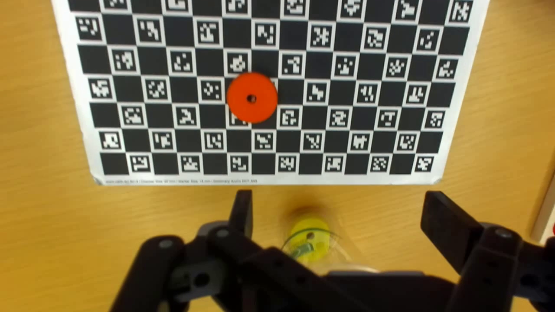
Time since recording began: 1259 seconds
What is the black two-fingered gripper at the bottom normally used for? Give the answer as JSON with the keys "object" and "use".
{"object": "gripper", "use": "grasping and moving objects"}
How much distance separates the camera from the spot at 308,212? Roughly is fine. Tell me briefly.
In camera coordinates, the spot at 308,212 has a depth of 29 cm.
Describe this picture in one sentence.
A black gripper is over a wooden surface with a yellow object near clear plastic or glass, and beyond it a red-orange disc with a hole lies on a black and white checkered board with small square codes.
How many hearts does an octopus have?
Three hearts
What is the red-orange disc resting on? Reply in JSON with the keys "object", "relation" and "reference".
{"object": "red-orange disc", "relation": "on", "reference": "black and white checkered board"}
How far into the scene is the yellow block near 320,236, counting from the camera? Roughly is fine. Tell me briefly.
The distance between the lens and the yellow block near 320,236 is 29 cm.
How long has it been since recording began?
It has been 1259 seconds since recording began.
